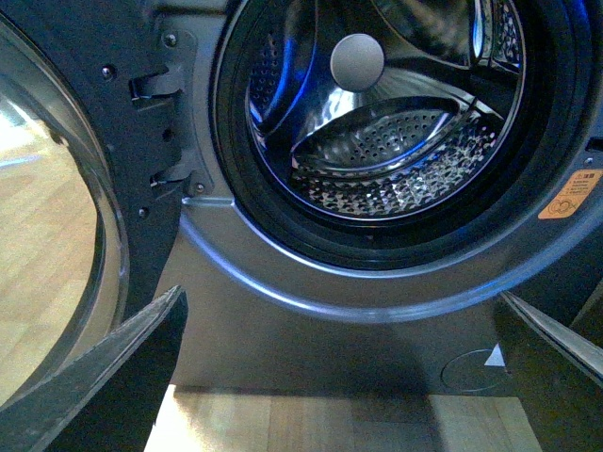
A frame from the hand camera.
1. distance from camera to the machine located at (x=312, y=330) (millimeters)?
545 mm.
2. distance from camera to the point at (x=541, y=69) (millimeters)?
378 mm.
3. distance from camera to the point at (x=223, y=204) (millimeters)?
431 mm.
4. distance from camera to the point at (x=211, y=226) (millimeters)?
448 mm.
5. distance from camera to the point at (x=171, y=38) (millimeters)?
333 mm.
